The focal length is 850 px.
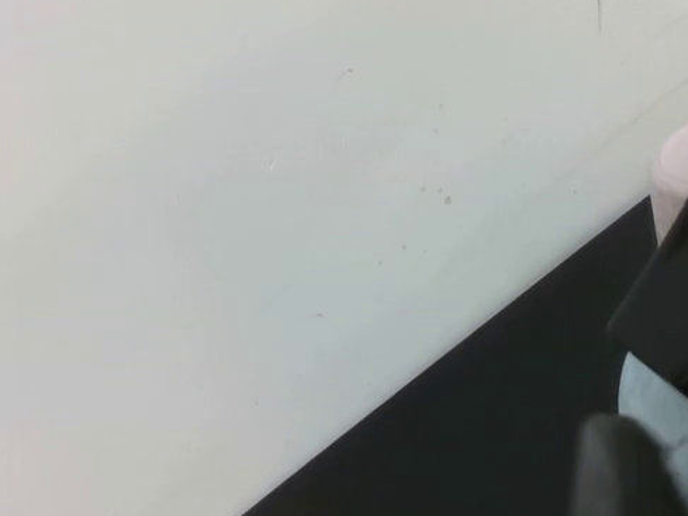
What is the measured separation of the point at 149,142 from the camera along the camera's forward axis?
0.50 metres

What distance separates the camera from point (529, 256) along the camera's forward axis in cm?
63.0

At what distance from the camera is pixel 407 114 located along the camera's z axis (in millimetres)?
549

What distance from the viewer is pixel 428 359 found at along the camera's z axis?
0.63 meters

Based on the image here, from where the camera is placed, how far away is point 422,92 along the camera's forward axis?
0.55 meters

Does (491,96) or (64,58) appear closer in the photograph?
(64,58)

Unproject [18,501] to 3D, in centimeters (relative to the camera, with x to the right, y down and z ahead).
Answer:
(-20.5, 15.4, 55.3)

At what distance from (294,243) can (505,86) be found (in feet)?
0.58

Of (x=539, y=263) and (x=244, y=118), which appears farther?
(x=539, y=263)

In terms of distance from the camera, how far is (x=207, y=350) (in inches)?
22.10

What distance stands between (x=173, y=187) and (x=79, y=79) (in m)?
0.08

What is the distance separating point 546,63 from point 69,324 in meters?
0.35

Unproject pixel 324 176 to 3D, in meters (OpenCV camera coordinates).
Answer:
(-0.013, -0.052, 0.544)

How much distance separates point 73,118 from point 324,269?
183 millimetres

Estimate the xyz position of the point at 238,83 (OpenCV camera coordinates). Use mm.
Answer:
(-61, -102, 503)

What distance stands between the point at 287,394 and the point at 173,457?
0.09 meters

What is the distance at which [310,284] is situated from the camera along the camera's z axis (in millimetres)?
571

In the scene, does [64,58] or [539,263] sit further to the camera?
[539,263]

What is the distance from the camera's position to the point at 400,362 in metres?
0.62

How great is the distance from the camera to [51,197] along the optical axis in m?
0.49

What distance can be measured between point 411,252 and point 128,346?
0.645ft
